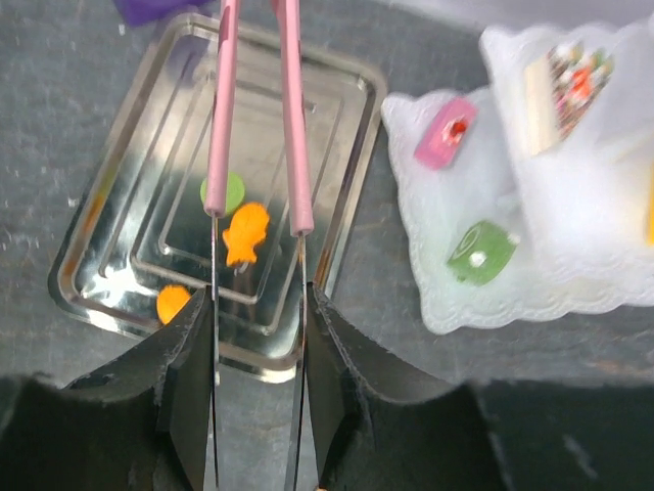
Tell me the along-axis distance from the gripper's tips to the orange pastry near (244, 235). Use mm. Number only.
194
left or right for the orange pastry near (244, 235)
left
